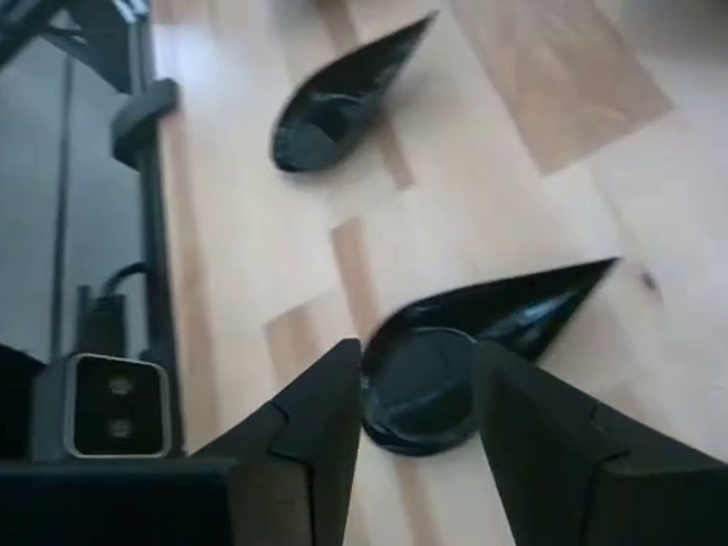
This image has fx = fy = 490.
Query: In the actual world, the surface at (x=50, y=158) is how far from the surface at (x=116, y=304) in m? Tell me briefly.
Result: 2.553 m
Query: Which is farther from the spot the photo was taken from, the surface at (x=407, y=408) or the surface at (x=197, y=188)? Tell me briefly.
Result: The surface at (x=197, y=188).
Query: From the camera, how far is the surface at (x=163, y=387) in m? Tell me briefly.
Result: 0.225 m from the camera.
